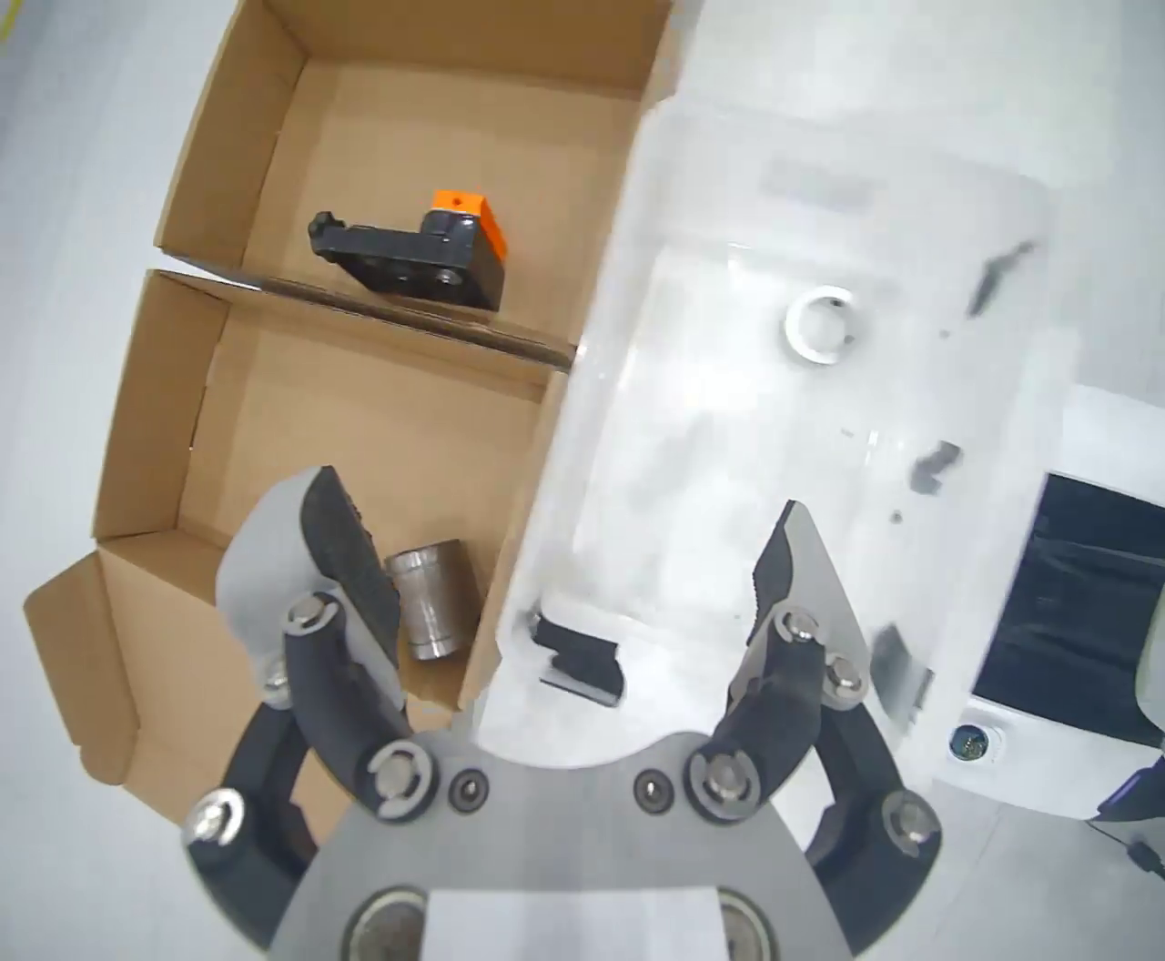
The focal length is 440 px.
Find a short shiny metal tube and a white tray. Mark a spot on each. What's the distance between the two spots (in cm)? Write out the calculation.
Short shiny metal tube: pixel (426, 602), depth ≈ 27.7 cm
White tray: pixel (710, 453), depth ≈ 29.3 cm
Offset in the image plane ≈ 21.0 cm
Depth offset = 29.3 - 27.7 = 1.6 cm
Straight-line distance = √(offset in the image plane² + depth offset²) = √(21.0² + 1.6²) = 21.1 cm
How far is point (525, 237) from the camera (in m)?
0.31
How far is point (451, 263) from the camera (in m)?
0.26
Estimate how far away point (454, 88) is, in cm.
31.8
